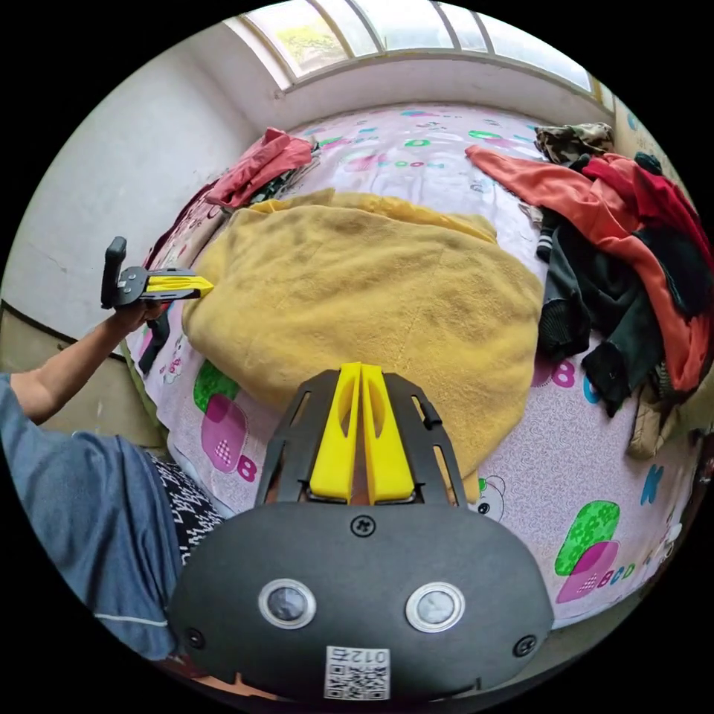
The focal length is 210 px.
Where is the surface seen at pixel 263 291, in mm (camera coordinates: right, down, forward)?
(-151, -114, 301)

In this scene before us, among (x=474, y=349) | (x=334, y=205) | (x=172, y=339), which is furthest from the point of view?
(x=172, y=339)

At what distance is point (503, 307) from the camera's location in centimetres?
22.5

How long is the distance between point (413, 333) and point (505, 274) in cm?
16.9

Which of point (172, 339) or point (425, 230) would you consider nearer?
point (425, 230)

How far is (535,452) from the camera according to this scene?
236mm

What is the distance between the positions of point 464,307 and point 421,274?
0.237ft

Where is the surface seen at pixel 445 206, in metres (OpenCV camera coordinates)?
(0.220, -0.397, 0.412)

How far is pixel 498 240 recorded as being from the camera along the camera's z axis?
13.66 inches

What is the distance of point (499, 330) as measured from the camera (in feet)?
0.73

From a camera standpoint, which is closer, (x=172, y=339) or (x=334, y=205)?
(x=334, y=205)

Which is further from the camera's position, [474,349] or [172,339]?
[172,339]

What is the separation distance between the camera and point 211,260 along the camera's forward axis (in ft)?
1.33

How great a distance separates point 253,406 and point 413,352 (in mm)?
340

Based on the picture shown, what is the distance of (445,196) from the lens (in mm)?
421

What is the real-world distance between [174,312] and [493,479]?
1.16 metres

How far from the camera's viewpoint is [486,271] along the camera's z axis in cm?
23.5

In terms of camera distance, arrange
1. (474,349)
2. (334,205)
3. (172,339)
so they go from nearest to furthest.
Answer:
(474,349)
(334,205)
(172,339)

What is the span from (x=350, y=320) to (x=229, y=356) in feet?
0.67

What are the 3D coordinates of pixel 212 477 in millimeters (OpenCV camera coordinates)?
(-346, 268, 378)

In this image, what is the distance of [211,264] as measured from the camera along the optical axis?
40.2 centimetres

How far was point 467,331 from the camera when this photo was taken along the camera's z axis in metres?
0.23

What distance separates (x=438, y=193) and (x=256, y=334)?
0.58 metres
